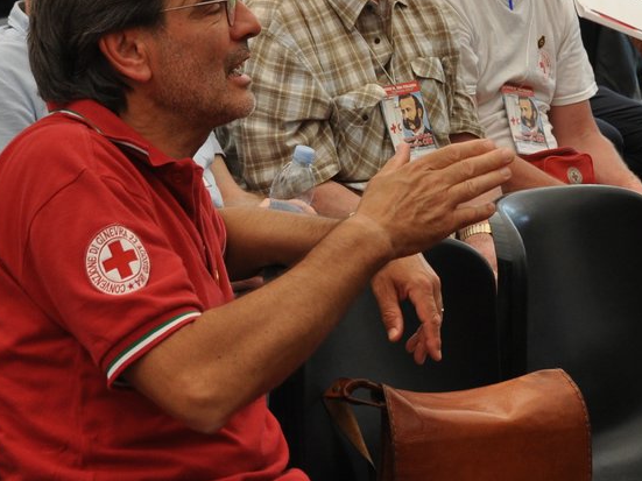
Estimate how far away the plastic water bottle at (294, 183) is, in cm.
325.2
